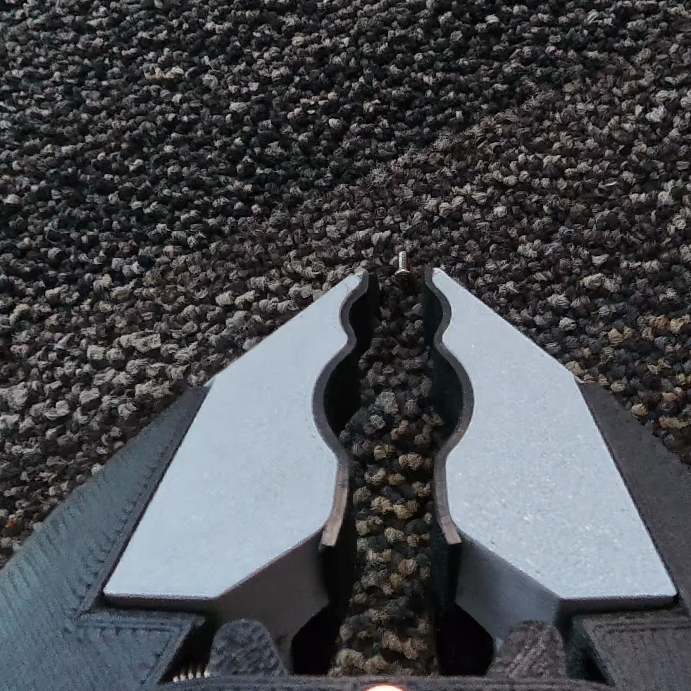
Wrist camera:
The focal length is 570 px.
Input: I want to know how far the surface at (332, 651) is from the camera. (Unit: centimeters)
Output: 14.3 cm
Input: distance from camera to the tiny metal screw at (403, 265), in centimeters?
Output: 15.1 cm
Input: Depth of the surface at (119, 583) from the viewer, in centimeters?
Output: 7.0 cm
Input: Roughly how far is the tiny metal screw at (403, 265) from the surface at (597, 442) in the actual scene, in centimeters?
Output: 8.2 cm
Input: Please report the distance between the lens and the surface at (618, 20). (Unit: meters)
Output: 0.150 m
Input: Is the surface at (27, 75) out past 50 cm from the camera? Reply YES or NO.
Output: NO
